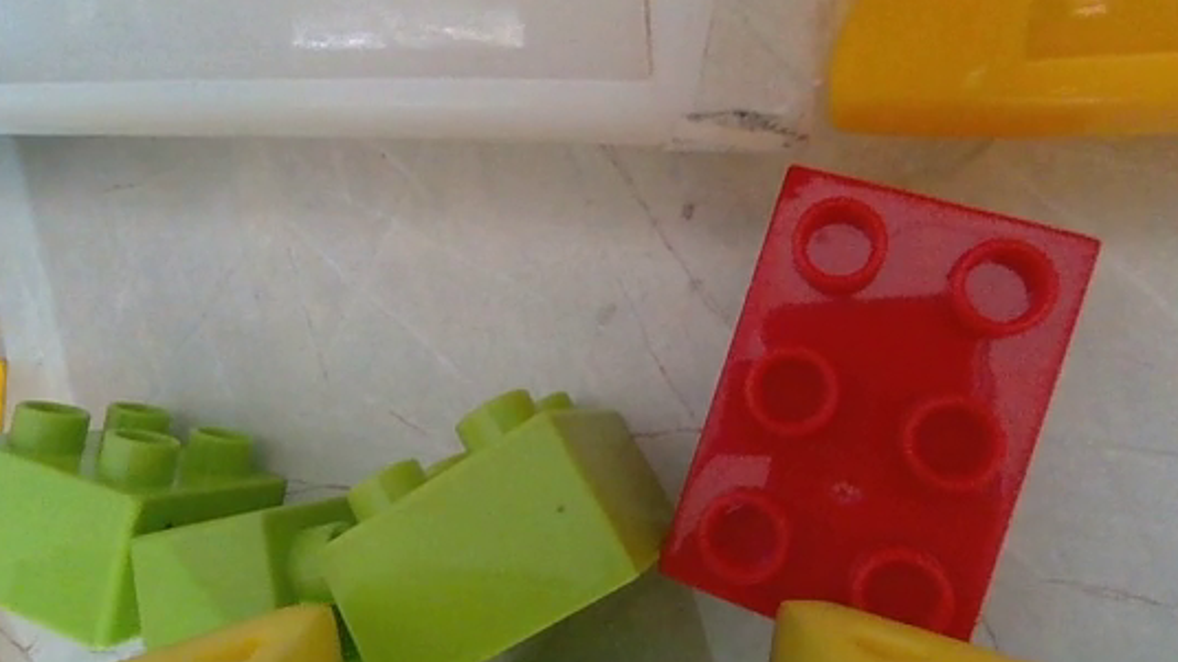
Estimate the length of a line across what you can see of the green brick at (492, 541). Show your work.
Actual size ≈ 2.0 cm
Opposite edges: (448, 460), (542, 630)
Apparent size = √((542 - 448)² + (630 - 460)²) = 194 px
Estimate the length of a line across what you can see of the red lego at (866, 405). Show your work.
Actual size ≈ 3.1 cm
Opposite edges: (728, 361), (1029, 459)
Apparent size = √((1029 - 728)² + (459 - 361)²) = 317 px
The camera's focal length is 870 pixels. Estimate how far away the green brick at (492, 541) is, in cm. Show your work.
Depth = focal length × actual size / apparent size = 870 × 2.0 / 194 = 9.0 cm
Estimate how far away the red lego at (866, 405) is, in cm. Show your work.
Depth = focal length × actual size / apparent size = 870 × 3.1 / 317 = 8.5 cm
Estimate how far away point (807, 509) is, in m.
0.091
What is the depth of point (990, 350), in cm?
8.6
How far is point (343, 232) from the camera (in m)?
0.134
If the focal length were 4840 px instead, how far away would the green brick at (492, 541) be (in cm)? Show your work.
Depth = focal length × actual size / apparent size = 4840 × 2.0 / 194 = 49.9 cm
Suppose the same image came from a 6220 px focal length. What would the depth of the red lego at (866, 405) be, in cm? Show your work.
Depth = focal length × actual size / apparent size = 6220 × 3.1 / 317 = 60.8 cm
